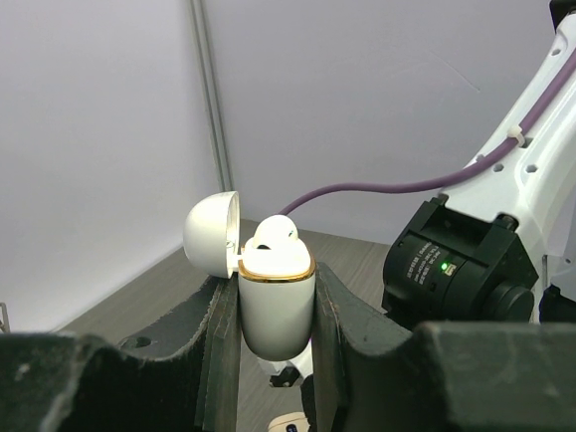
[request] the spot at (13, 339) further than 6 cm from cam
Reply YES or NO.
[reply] NO
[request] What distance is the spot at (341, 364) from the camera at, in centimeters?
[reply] The depth is 6.1 cm.
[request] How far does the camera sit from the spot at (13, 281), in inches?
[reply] It's about 25.0 in away.
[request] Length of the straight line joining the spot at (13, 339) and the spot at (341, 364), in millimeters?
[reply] About 45 mm, straight-line.
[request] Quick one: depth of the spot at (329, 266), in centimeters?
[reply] 77.5 cm.
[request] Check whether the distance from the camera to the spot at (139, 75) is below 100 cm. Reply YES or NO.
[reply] YES
